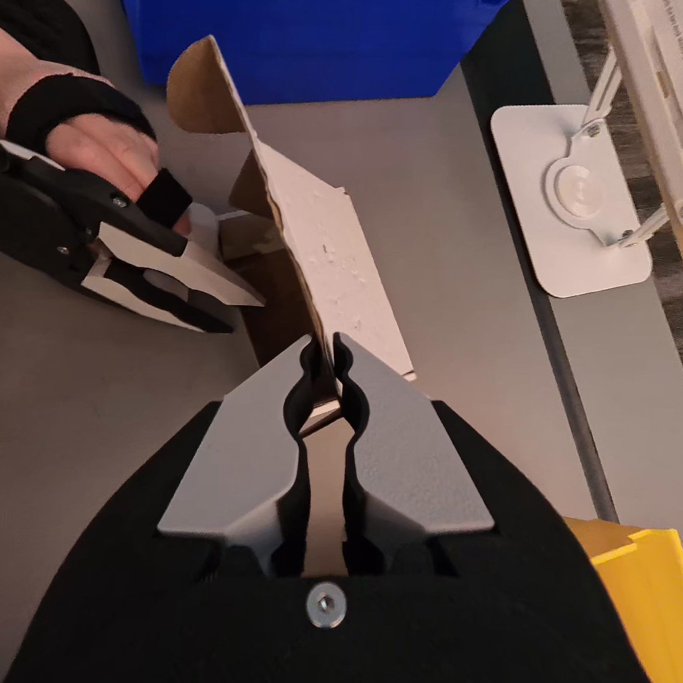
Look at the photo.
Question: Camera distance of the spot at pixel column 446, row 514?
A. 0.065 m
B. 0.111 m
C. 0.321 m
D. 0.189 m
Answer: A

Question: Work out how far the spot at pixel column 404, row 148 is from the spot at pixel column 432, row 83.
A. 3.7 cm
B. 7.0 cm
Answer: B

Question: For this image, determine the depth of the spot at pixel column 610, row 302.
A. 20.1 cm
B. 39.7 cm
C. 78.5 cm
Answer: B

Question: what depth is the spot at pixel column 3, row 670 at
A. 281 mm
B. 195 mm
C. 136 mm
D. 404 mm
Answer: B

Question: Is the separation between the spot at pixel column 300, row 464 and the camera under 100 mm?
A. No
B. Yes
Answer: B

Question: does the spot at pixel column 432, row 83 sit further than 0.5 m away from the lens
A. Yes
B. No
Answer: B

